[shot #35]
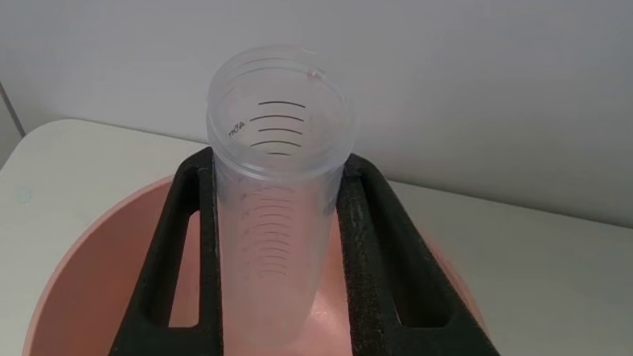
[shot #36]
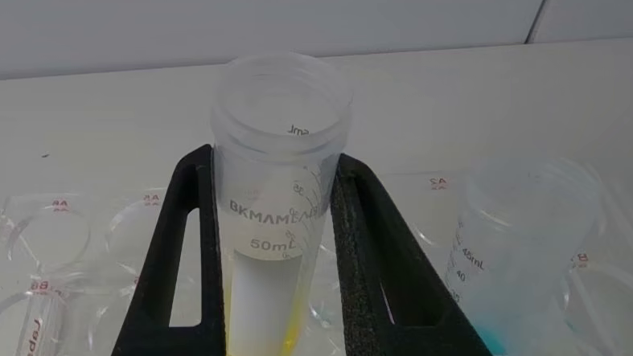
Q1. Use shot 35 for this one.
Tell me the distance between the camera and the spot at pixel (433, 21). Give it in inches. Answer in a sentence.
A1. The spot at pixel (433, 21) sits about 8.9 inches away.

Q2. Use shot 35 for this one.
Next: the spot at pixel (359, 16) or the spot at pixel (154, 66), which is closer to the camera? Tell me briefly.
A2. The spot at pixel (359, 16), by the look of it.

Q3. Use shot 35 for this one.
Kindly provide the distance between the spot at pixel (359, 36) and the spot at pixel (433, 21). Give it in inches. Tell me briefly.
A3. 1.2 inches

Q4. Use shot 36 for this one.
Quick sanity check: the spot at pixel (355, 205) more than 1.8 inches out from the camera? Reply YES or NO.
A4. YES

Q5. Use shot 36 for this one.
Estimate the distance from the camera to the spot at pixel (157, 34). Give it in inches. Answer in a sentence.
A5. I'd say 13.6 inches.

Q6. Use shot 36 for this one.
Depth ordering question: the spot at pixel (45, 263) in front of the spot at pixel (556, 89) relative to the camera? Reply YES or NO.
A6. YES

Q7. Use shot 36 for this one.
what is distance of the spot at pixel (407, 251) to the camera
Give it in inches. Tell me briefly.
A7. Roughly 3.8 inches.

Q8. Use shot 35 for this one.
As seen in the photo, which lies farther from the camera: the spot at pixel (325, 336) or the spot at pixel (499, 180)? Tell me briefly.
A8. the spot at pixel (499, 180)

